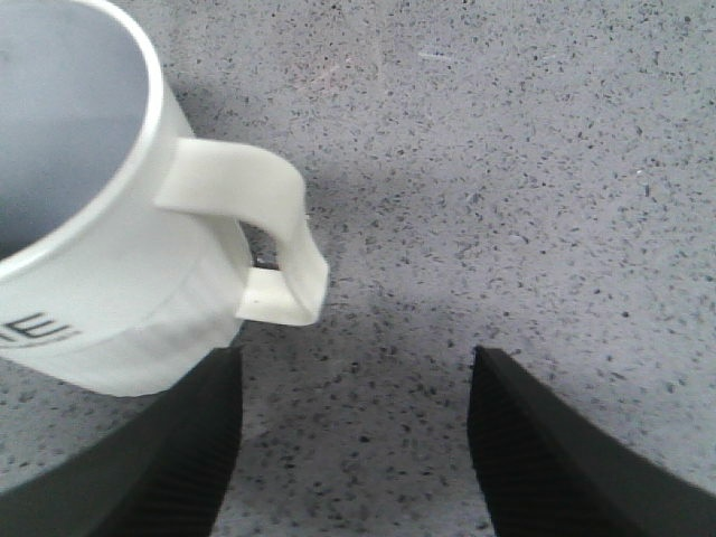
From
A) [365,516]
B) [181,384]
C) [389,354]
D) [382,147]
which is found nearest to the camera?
[181,384]

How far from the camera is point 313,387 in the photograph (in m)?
0.18

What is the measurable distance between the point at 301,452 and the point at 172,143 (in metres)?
0.10

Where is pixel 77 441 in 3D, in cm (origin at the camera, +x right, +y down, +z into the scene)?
(-9.0, 6.1, 18.1)

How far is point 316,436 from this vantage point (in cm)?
17.5

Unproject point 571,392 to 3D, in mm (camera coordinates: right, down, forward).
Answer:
(69, 44, 177)

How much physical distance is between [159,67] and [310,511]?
0.13m

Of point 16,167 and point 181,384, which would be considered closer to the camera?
point 181,384

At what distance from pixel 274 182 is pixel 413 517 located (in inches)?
4.26

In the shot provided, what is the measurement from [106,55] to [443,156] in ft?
0.42

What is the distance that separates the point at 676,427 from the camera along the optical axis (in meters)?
0.17

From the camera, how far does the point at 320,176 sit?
0.22 metres

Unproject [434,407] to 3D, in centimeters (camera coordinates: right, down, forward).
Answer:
(2.6, 4.9, 17.7)

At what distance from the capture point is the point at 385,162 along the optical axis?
0.22m

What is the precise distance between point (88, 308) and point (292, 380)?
80mm

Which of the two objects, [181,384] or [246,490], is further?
[246,490]

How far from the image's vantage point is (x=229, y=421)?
0.311 ft

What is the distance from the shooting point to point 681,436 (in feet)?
0.56

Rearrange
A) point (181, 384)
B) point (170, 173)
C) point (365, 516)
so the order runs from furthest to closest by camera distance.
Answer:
point (365, 516)
point (170, 173)
point (181, 384)

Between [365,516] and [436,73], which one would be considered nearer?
[365,516]

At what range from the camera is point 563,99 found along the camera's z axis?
22.9 centimetres

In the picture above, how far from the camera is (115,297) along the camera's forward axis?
123mm

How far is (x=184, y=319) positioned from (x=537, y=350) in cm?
11.3
